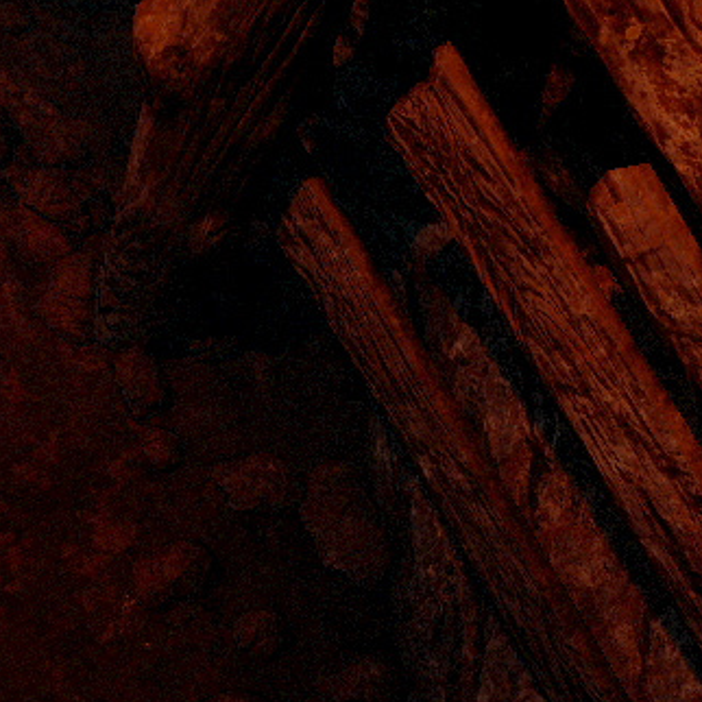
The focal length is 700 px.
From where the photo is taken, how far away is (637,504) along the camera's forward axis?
1481mm

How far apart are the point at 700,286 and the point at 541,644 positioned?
103cm

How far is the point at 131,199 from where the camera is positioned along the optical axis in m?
2.02

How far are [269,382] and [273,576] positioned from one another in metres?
0.79

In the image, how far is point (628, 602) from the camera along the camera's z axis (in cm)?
191

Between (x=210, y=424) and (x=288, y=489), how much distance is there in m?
0.40

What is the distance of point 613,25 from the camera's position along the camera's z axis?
1291 millimetres

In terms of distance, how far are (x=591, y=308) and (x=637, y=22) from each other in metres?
0.49

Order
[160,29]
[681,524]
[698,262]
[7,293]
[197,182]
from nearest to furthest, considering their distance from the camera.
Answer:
[698,262] < [681,524] < [160,29] < [197,182] < [7,293]

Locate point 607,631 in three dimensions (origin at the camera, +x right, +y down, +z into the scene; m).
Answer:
(0.75, 0.83, 1.95)

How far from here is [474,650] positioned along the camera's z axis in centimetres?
233

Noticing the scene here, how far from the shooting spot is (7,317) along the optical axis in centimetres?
247

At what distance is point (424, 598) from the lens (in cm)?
255

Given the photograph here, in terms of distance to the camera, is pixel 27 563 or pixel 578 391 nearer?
pixel 578 391

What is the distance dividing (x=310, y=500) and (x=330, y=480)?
0.11 metres

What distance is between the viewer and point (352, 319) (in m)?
1.99

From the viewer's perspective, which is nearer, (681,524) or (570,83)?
(681,524)

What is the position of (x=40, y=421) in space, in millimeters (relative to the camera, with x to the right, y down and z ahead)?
(-1039, 250, 2306)

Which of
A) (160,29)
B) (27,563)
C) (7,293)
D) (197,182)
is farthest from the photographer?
(7,293)

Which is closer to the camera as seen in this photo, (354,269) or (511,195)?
(511,195)

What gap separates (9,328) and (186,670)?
4.36 ft

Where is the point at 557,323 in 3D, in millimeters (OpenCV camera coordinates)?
(438, -46, 1519)

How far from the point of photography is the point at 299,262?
82.6 inches
